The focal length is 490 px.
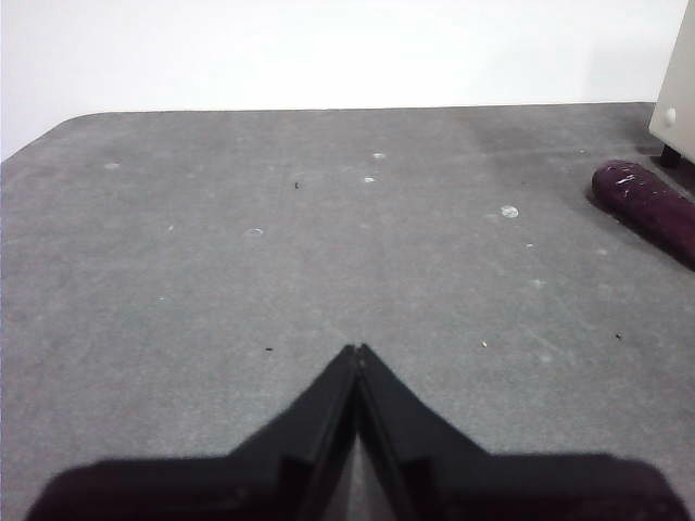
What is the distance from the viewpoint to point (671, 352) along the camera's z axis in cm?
30.3

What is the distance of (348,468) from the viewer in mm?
109

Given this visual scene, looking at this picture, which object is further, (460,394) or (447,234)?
(447,234)

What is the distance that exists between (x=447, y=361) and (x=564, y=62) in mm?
611

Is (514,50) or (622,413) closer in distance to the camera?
(622,413)

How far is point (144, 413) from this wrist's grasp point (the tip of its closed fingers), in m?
0.191

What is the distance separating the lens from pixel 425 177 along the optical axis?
527 millimetres

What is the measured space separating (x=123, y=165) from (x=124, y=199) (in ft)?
0.303

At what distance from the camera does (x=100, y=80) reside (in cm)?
71.0

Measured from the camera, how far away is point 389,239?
16.50 inches

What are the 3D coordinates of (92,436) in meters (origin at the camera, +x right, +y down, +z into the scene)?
(-0.135, 0.090, 0.254)

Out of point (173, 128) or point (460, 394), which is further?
point (173, 128)

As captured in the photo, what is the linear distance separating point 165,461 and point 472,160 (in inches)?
21.70

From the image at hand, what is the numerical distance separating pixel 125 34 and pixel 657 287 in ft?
2.311

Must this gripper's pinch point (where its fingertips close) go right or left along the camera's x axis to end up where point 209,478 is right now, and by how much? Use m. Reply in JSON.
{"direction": "left", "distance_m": 0.017}

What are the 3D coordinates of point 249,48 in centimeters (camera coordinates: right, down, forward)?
(-15.0, -30.1, 69.7)

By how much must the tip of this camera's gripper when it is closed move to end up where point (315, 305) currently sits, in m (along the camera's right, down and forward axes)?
(-0.029, 0.001, 0.222)

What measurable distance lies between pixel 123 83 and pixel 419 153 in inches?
17.69

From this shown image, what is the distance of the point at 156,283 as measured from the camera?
0.366 metres

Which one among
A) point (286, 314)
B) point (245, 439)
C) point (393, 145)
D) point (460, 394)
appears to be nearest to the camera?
point (245, 439)

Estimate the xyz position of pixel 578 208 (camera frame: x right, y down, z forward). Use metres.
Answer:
(0.207, -0.049, 0.461)

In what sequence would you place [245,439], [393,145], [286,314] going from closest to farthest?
[245,439] < [286,314] < [393,145]

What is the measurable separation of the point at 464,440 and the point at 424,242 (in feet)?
1.113

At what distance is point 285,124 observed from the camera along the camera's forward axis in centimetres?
68.1

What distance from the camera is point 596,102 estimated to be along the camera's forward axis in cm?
76.2

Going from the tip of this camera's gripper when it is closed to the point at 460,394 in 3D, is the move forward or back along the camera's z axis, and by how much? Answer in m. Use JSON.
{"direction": "forward", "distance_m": 0.153}

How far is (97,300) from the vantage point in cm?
35.0
